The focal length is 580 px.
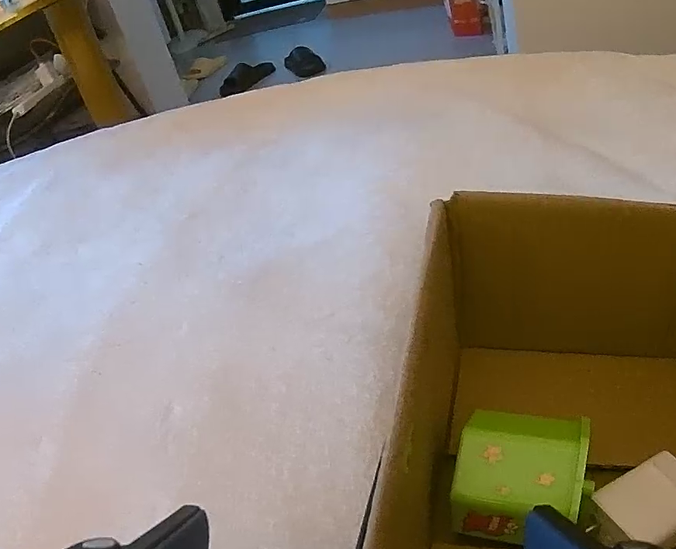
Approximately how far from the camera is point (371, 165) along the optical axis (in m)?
0.504

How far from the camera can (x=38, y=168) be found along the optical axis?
30.64 inches

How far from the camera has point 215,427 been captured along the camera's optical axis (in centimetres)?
31.3

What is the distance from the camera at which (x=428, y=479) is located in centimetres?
20.7

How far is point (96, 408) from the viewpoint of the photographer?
0.352 m

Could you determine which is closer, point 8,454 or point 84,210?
point 8,454

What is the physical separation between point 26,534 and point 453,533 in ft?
0.822

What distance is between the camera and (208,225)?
19.35 inches

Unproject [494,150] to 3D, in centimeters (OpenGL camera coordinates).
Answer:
(13.2, 11.0, -47.9)

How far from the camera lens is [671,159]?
0.422 m

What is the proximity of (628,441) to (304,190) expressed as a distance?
1.120 ft

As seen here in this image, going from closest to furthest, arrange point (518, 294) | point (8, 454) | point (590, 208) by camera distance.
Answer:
point (590, 208) < point (518, 294) < point (8, 454)

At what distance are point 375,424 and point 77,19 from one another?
3.264 ft

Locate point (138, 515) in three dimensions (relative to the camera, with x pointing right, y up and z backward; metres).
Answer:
(-0.110, -0.125, -0.279)

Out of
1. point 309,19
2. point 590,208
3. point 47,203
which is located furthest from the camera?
point 309,19

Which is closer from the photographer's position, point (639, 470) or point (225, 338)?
point (639, 470)

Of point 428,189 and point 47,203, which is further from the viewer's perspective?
point 47,203

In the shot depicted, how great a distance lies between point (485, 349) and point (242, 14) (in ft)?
10.857

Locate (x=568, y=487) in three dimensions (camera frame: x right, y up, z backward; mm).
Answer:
(81, -73, -182)

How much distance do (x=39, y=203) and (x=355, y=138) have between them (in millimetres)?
409

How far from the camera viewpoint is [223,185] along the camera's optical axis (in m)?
0.545

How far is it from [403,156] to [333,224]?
10.8 centimetres

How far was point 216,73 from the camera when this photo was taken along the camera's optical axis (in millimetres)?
2361
